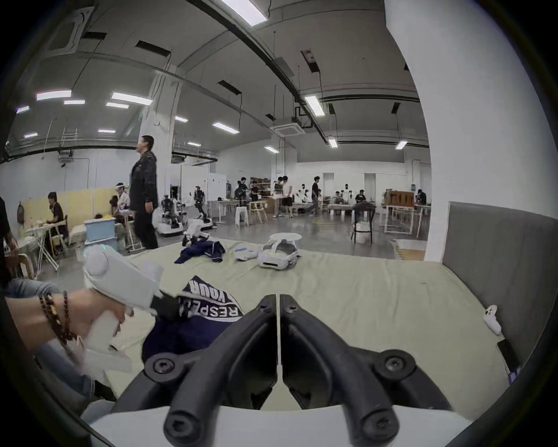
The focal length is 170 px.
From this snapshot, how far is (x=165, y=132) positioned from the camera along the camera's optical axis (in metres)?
3.400

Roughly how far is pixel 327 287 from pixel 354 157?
7906 millimetres

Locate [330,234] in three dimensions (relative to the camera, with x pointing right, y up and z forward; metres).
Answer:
(1.172, -0.238, 3.685)

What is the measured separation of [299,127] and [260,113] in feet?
9.385

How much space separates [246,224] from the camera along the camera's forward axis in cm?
486.2

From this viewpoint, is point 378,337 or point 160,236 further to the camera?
point 160,236

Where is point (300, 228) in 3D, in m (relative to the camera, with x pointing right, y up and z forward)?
(0.559, -0.113, 4.370)

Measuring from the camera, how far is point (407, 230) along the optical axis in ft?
11.854

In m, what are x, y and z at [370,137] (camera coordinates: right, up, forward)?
(4.530, 4.313, 6.696)

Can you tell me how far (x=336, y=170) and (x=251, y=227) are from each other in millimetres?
5063

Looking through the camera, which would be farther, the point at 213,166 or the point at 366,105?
the point at 213,166

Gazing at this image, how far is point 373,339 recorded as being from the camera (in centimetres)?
31.7

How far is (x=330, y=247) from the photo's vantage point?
2.752 meters

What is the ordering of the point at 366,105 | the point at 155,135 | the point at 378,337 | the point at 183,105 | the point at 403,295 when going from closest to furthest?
the point at 378,337 < the point at 403,295 < the point at 155,135 < the point at 183,105 < the point at 366,105

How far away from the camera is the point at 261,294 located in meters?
0.577

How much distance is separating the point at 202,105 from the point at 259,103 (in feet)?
8.164

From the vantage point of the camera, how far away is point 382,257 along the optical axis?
2128 millimetres

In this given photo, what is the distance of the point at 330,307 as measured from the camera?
19.14 inches

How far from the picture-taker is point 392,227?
13.196 ft

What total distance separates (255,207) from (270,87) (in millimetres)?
4760

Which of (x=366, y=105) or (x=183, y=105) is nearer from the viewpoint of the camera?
(x=183, y=105)

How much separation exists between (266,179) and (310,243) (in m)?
5.776

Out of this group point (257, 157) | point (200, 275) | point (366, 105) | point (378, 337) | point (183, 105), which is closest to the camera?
point (378, 337)
